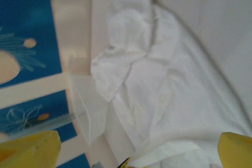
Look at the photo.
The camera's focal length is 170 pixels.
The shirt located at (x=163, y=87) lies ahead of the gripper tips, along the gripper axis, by 241mm.
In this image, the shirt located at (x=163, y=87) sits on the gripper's right.
